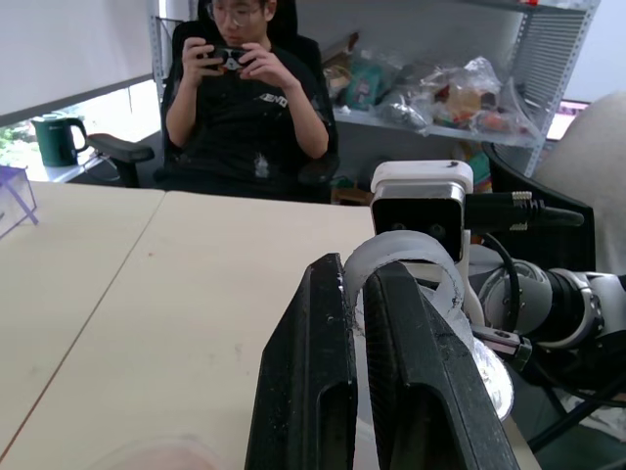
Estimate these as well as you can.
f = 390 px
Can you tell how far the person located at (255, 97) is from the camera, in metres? I'd say 0.964 m.
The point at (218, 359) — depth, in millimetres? Looks like 346 mm.
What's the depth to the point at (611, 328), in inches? Roughly 11.7 in.
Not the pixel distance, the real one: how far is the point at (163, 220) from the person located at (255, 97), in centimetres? I'd say 53.3 cm.
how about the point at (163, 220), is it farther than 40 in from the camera No
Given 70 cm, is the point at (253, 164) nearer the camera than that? No
